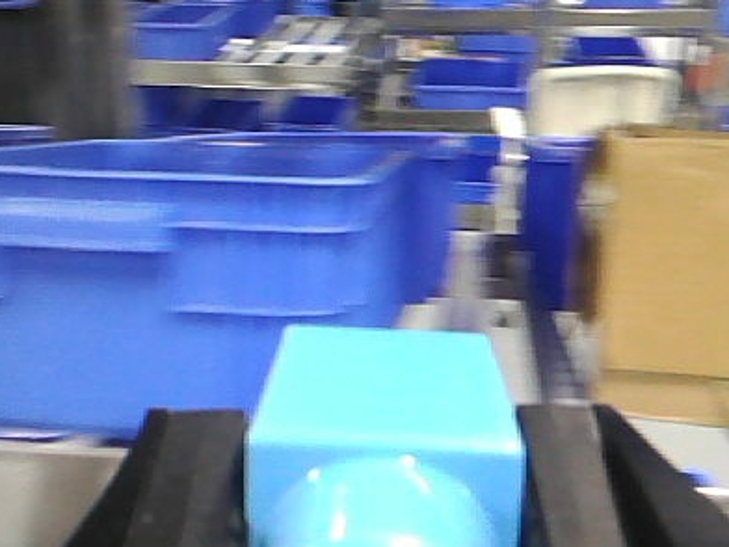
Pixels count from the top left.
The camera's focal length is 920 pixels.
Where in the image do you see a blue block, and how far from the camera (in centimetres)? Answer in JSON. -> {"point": [385, 395], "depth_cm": 10.8}
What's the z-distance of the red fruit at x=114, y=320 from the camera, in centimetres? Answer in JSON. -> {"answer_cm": null}
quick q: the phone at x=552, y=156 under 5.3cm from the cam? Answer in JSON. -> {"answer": null}
